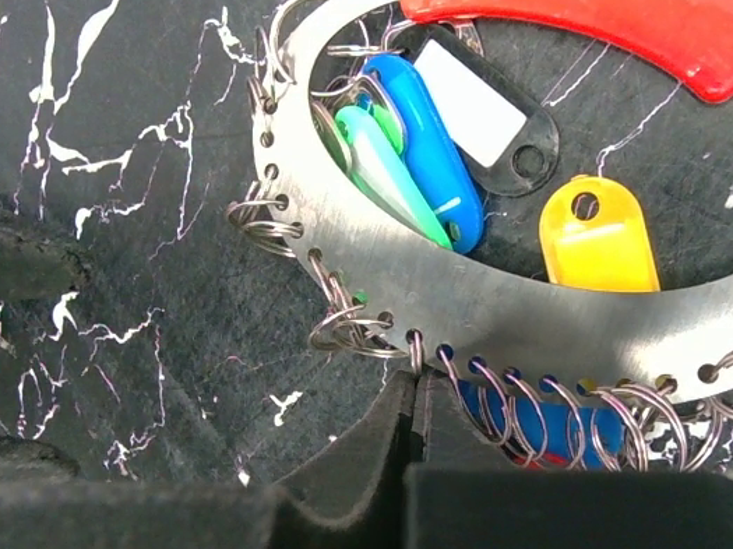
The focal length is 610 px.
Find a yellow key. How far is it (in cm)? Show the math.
Location: (594, 239)
Opposite edges: (599, 178), (599, 289)
Span in the image = 289 - 178 = 111 px
True span ≈ 2.3 cm
Distance = focal length · true span / span in the image = 610 · 2.3 / 111 = 12.6 cm
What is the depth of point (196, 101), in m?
0.176
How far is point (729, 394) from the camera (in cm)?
12.6
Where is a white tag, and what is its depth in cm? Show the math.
Location: (483, 118)
Opposite edges: (416, 68), (508, 144)
Span in the image = √((508 - 416)² + (144 - 68)²) = 119 px
True span ≈ 2.8 cm
Distance = focal length · true span / span in the image = 610 · 2.8 / 119 = 14.4 cm
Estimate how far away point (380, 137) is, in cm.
13.7
